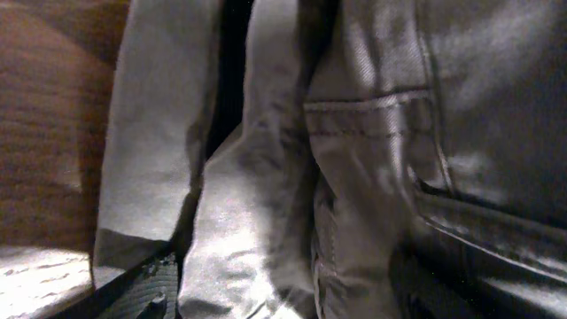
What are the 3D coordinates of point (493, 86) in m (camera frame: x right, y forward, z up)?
(0.043, 0.058, 0.015)

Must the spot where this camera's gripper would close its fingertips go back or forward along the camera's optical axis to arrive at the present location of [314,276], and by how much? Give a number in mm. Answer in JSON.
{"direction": "forward", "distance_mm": 23}

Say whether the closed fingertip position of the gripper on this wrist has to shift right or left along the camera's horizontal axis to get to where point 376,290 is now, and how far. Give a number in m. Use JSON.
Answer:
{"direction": "right", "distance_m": 0.030}

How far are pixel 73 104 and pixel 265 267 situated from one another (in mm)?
81

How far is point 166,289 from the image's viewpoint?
0.289 feet

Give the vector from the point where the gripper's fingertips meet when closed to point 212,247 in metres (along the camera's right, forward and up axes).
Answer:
(-0.024, 0.001, 0.004)

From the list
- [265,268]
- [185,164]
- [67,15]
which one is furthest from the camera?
[265,268]

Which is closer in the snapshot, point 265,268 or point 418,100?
point 418,100

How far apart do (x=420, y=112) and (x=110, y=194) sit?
8.1 cm

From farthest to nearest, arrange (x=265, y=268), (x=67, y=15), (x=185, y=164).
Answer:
1. (x=265, y=268)
2. (x=185, y=164)
3. (x=67, y=15)

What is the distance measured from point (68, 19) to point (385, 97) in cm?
7.5

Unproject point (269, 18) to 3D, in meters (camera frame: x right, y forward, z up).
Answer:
(-0.005, 0.081, 0.040)

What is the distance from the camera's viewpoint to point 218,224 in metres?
0.10

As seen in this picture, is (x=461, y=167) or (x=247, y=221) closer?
(x=461, y=167)

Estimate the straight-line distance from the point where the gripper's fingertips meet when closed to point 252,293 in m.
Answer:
0.03

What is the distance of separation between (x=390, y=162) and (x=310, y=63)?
1.52 inches

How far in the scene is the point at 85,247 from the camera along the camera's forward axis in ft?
0.25

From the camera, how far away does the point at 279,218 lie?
0.11 m

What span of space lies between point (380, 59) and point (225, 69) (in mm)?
45

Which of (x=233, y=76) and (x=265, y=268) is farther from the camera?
(x=265, y=268)

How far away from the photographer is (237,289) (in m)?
0.11

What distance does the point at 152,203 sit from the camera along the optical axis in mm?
82

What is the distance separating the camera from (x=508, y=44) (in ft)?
0.18

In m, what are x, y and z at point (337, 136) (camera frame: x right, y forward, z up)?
(0.015, 0.085, 0.007)

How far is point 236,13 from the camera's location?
0.274 feet

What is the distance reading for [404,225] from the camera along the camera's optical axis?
0.08 metres
